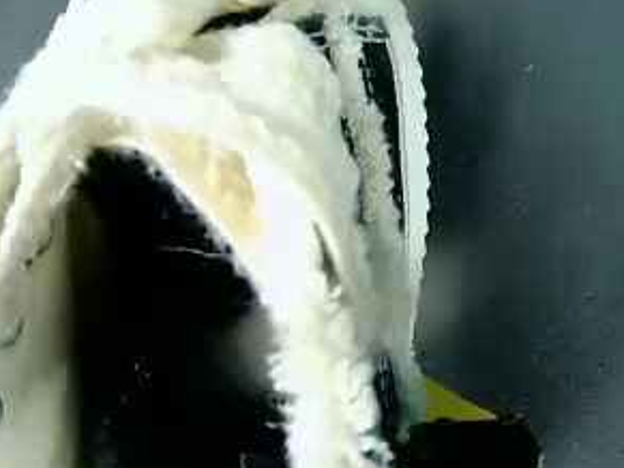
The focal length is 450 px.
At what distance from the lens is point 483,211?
0.410ft

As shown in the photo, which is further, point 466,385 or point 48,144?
point 466,385

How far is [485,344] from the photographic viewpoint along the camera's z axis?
128mm

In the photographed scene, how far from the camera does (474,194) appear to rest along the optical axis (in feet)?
0.411

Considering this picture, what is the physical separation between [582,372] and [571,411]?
1.4cm

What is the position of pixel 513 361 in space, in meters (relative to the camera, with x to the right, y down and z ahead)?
(0.061, 0.041, 0.126)

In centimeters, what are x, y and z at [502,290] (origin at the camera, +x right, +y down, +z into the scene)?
(5.6, 1.7, 12.6)

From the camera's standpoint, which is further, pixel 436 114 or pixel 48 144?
pixel 436 114

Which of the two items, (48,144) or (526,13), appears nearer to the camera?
(48,144)

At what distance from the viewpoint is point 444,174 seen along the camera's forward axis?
0.415 ft

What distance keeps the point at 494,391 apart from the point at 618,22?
0.130m

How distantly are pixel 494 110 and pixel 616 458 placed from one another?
5.19 inches

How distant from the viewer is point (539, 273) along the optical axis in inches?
4.85

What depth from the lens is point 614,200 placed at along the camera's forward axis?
117 mm

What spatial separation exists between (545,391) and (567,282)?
3.7 centimetres

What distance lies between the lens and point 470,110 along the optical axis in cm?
12.4

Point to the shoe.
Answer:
(224, 134)

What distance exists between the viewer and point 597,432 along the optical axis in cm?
12.2
